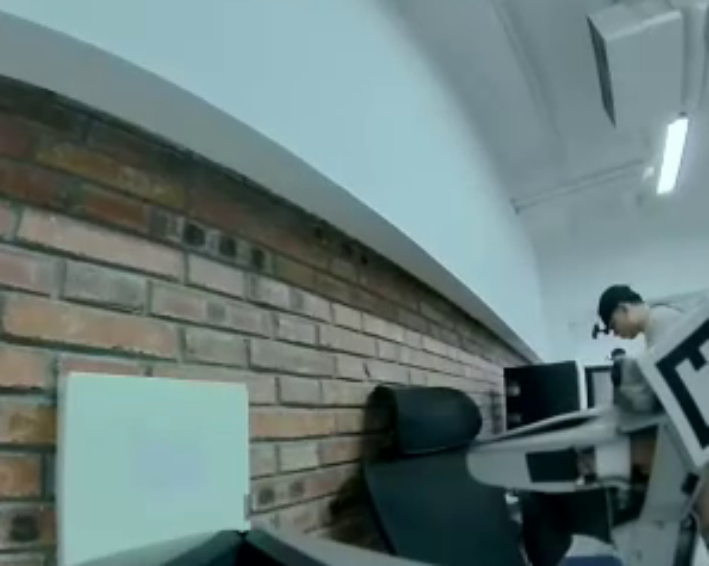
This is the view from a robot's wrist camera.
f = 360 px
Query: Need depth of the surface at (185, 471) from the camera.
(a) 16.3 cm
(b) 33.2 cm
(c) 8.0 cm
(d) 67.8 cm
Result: (b)
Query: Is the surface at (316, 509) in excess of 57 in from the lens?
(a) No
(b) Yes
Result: (a)
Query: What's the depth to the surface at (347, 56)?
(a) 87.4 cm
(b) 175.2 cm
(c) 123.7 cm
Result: (a)
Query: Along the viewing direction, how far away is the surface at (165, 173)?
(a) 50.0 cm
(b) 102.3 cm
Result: (a)
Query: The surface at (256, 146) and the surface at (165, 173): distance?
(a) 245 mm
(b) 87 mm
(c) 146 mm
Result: (c)
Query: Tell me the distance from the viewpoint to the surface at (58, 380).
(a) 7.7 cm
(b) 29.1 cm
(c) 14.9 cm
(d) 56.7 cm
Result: (b)
